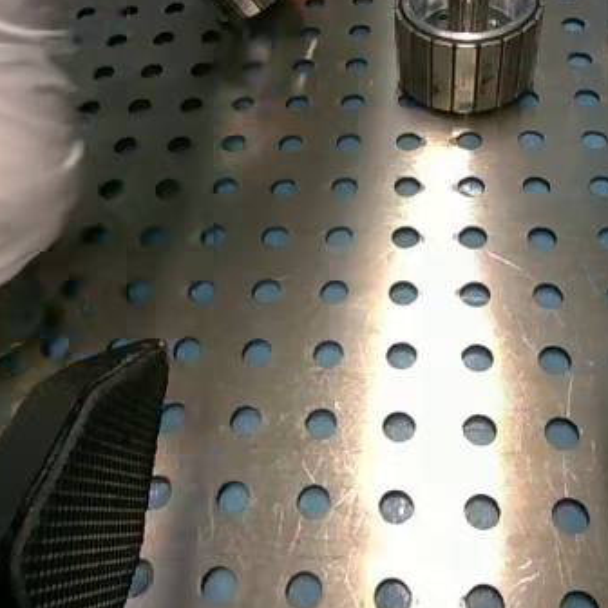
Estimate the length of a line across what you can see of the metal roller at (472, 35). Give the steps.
Physical size ≈ 3.6 cm
Edges: (397, 35), (538, 35)
Size in pixels = 538 - 397 = 141 px
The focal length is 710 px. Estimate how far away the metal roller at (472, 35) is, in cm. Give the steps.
Depth = focal length * physical size / size in pixels = 710 * 3.6 / 141 = 18.1 cm
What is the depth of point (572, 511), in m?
0.13
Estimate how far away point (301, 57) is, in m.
0.22
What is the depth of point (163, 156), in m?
0.20
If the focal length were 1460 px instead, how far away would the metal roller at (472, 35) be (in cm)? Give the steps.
Depth = focal length * physical size / size in pixels = 1460 * 3.6 / 141 = 37.3 cm
